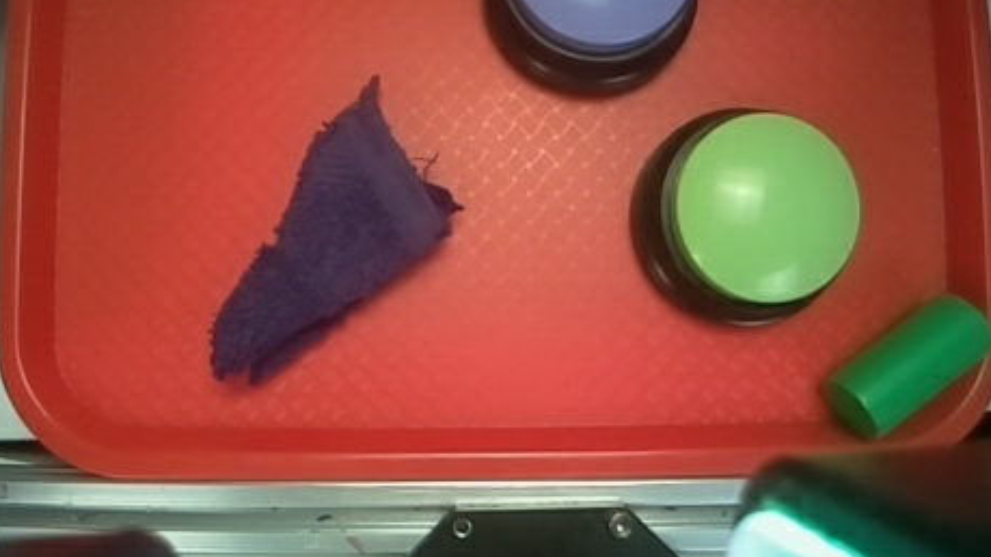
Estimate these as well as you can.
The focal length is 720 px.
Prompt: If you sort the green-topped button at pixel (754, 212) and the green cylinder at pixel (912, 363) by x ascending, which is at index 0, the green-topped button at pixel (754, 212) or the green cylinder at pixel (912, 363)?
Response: the green-topped button

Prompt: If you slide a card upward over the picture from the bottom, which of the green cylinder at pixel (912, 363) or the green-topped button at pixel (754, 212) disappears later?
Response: the green-topped button

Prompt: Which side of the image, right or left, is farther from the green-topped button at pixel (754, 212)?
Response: left

